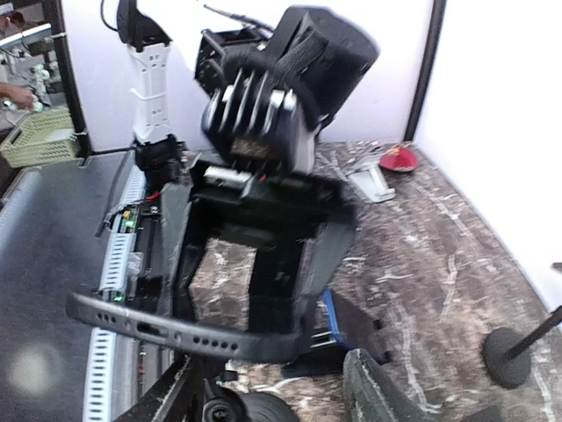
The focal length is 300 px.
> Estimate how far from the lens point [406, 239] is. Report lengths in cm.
56.1 cm
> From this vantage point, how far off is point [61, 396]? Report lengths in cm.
29.4 cm
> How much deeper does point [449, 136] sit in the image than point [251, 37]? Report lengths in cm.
50.7 cm
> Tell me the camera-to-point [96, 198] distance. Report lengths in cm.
61.6 cm
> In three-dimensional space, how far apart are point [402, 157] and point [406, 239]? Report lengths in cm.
32.1 cm
